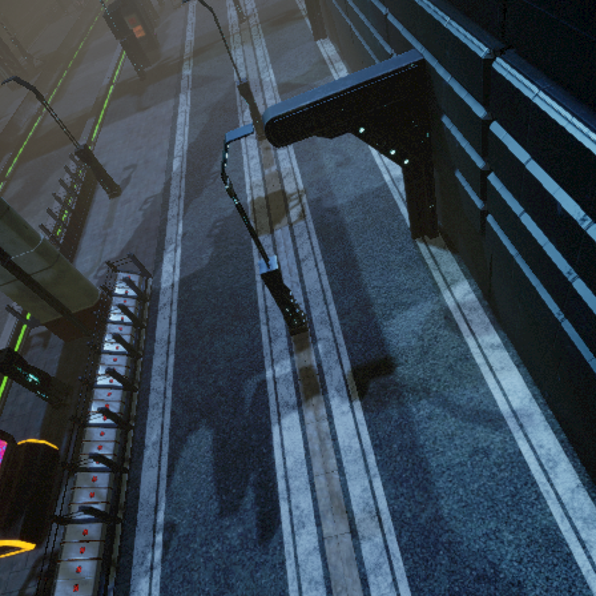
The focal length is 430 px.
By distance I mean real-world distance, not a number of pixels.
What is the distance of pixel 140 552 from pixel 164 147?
19.1m

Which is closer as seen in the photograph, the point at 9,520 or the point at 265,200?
the point at 9,520

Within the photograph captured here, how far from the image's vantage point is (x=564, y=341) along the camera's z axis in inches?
254

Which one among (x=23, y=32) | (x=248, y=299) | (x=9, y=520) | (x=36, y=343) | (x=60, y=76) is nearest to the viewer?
(x=9, y=520)

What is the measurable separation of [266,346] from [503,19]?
28.3ft

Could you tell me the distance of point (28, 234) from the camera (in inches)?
459

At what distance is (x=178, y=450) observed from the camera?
34.7 feet

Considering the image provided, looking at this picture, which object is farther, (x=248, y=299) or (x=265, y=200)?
(x=265, y=200)

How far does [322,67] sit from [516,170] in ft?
62.5

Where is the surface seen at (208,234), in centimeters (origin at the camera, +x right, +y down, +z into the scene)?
(-338, -234, 1620)

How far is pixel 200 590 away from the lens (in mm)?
8313

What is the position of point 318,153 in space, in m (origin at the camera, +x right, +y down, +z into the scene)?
(0.82, -5.73, 17.41)

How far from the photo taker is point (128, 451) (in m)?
11.0

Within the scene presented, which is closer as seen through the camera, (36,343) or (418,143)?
(418,143)

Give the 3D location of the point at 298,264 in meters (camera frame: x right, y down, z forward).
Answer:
(0.02, -1.05, 13.65)

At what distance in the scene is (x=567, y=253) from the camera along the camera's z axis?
5643 millimetres

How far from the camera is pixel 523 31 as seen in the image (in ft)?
18.4

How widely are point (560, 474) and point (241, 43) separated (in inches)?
1197

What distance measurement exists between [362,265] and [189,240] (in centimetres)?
715

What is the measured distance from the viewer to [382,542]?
7879 mm

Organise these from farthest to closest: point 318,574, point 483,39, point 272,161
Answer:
point 272,161, point 318,574, point 483,39

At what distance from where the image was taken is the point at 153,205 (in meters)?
18.9

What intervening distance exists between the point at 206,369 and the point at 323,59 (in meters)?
18.7
